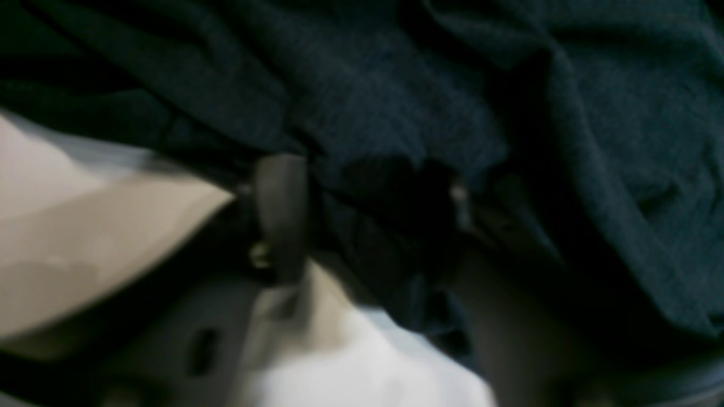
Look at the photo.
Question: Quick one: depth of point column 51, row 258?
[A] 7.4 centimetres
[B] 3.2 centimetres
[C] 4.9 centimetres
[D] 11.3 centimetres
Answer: D

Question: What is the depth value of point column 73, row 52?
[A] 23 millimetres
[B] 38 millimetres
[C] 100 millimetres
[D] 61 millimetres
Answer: C

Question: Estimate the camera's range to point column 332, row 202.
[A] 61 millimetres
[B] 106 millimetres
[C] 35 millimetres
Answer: B

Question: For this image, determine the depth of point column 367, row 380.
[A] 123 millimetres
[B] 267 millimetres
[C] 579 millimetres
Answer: A

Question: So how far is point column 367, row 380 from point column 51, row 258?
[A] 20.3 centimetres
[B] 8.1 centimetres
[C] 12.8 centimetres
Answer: C

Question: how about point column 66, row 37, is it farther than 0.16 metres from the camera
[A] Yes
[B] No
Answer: B

